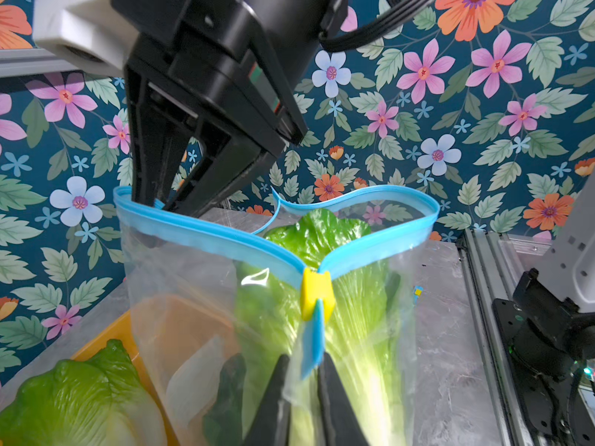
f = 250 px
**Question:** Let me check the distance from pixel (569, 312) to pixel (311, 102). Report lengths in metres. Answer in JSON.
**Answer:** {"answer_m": 0.548}

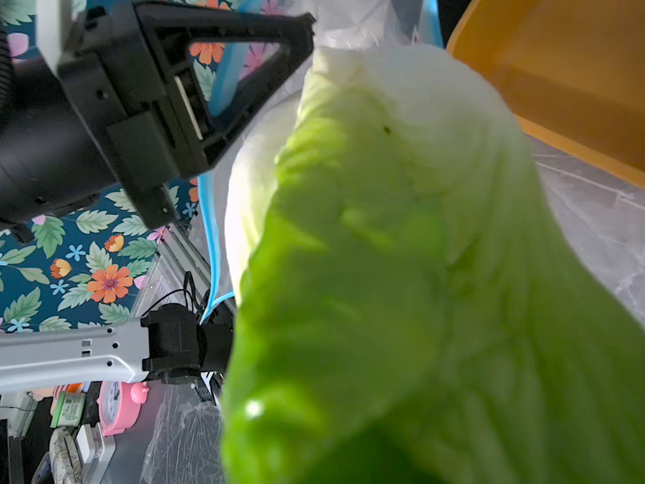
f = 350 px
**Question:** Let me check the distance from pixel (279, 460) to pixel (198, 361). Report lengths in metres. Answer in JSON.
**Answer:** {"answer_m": 0.405}

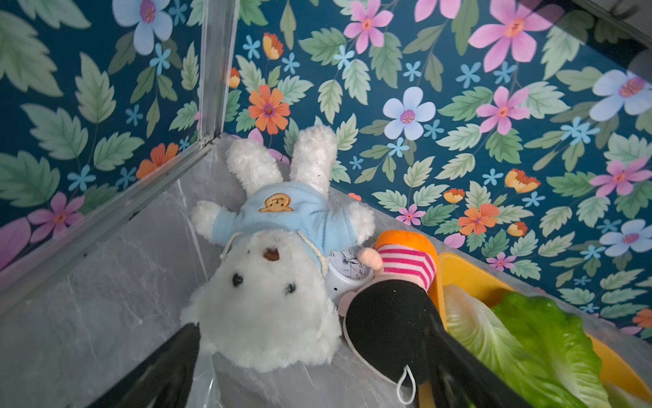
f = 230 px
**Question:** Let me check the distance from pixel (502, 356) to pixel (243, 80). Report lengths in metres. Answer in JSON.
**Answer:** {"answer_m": 0.540}

